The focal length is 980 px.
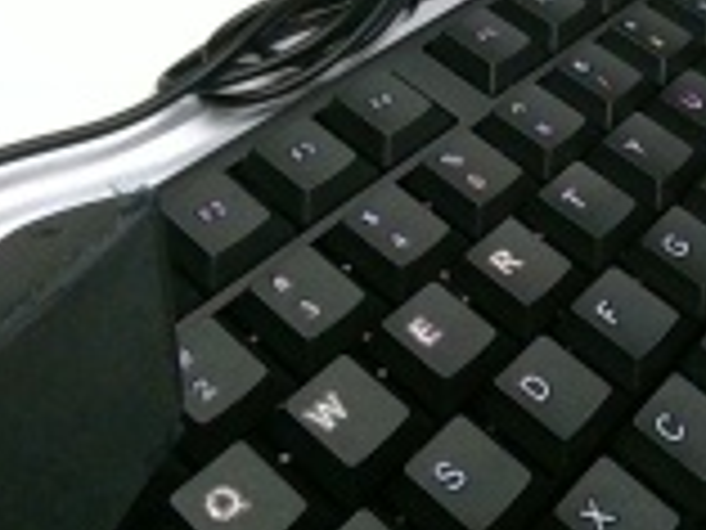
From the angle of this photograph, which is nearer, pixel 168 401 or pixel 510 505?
pixel 168 401

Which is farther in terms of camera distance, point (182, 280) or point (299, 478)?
point (182, 280)

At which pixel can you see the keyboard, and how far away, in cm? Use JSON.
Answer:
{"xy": [690, 141], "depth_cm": 17.9}

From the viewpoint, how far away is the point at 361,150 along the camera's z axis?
18.1cm

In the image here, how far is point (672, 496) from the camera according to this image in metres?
0.14

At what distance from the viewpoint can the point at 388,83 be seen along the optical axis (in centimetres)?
18.6

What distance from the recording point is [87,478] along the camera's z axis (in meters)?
0.08

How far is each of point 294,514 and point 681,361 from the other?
6.5cm

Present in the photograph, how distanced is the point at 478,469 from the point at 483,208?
4.7 centimetres

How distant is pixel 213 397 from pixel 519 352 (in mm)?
46

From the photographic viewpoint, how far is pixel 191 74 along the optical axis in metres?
0.20

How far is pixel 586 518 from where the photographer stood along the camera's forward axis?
136 millimetres

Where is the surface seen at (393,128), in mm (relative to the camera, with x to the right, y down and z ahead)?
(8, -25, 178)

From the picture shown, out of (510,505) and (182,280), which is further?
(182,280)

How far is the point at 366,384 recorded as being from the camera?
149 millimetres

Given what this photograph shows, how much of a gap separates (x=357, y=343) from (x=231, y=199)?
0.03 metres

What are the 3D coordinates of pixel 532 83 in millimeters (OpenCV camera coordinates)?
(36, -36, 190)

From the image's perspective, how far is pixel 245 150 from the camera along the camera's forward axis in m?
0.18
